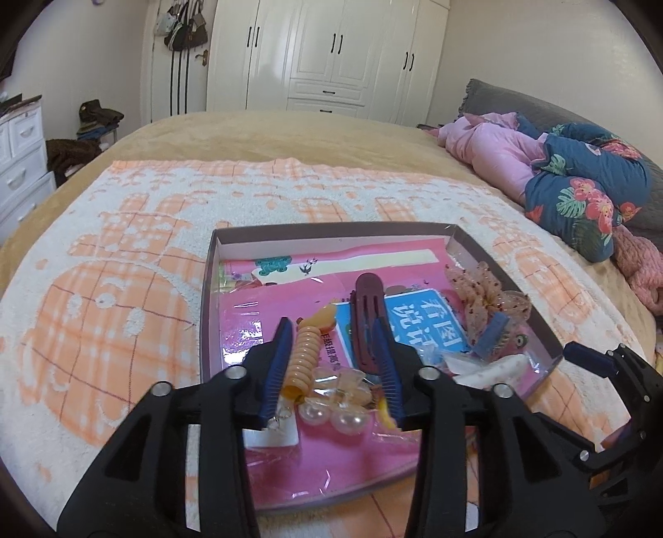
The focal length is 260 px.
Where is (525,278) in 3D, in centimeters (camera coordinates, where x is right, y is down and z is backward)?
(29.7, 2.2, -30.7)

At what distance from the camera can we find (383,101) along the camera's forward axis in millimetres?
2253

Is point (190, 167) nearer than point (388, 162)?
Yes

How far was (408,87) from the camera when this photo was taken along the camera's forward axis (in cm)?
217.1

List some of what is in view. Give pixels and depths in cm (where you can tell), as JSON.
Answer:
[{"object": "orange spiral hair clip", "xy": [304, 355], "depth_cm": 15.2}, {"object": "maroon hair clip", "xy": [367, 314], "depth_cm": 20.1}, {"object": "orange-and-white checked blanket", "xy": [108, 289]}, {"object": "shallow grey box", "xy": [209, 289], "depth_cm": 17.6}]

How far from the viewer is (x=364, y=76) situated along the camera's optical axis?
6.710 feet

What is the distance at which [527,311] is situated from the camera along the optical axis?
20.0 centimetres

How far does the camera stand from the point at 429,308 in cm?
23.3

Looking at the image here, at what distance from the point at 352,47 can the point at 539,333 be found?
2.716 metres

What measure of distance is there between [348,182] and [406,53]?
2.635 meters

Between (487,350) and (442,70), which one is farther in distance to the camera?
(442,70)

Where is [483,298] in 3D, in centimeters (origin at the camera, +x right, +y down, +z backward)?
(15.4, 3.5, -22.4)

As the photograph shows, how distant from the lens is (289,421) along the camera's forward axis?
0.127 m

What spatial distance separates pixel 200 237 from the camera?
0.868 ft

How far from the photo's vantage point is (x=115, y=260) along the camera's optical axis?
0.207 metres

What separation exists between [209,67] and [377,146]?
2.091 metres

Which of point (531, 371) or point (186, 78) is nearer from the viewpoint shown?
point (531, 371)

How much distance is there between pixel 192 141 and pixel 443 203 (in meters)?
0.680
